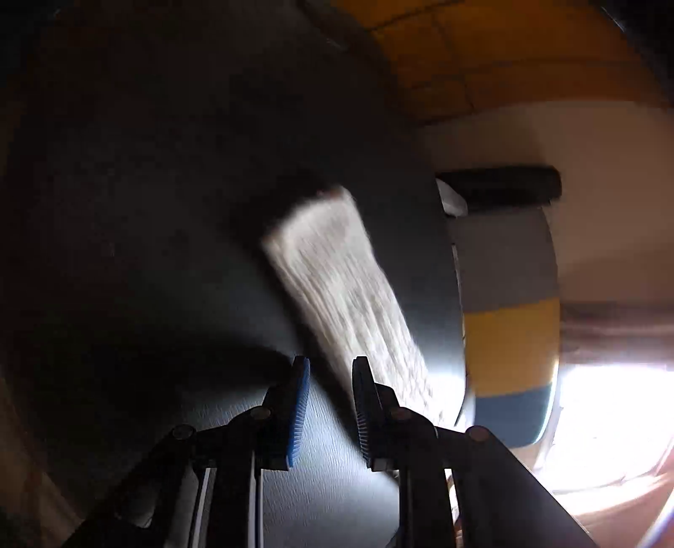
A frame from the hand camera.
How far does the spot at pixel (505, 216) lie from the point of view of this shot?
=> 80.1 cm
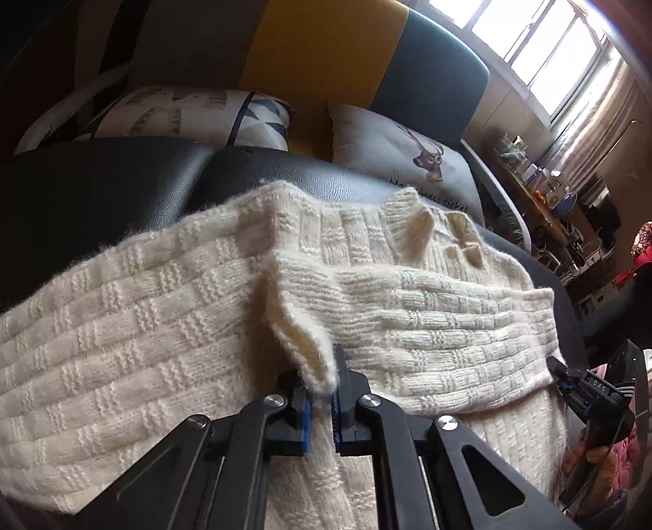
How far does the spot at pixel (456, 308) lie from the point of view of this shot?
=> 17.5 cm
